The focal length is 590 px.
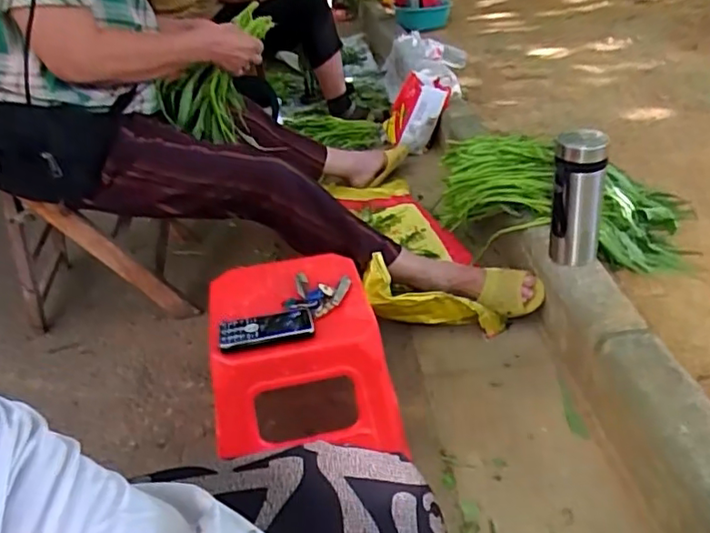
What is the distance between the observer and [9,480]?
265 mm

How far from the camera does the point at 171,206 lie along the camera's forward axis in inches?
39.87

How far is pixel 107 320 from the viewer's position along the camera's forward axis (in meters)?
1.26

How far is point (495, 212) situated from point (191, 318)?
658 mm

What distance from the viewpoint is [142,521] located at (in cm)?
27.2

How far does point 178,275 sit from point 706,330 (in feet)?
3.76

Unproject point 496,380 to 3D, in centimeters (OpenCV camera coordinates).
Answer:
(24.8, 20.0, 104.0)

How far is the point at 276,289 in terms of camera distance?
0.86 metres

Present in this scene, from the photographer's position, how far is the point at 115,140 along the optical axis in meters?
0.95

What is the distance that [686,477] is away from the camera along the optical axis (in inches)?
27.19

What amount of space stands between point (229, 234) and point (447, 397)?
0.67m

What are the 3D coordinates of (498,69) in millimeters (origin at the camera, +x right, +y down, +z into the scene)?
(525, -719, 2173)

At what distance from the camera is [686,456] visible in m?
0.71

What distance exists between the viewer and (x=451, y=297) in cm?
106.4

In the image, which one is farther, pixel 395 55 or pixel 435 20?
pixel 435 20

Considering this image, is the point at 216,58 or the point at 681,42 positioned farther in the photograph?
the point at 681,42

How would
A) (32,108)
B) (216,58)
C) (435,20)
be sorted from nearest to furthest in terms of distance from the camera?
(32,108) < (216,58) < (435,20)

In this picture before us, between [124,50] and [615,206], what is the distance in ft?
3.03

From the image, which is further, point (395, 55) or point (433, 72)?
point (395, 55)

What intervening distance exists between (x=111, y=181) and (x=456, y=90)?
1.22m

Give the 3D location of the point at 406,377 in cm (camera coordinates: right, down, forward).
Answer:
(9.1, 19.7, 104.9)

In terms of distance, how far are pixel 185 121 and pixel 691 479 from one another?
3.348 ft

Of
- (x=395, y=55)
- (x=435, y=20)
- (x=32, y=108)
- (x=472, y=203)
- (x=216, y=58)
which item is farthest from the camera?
(x=435, y=20)
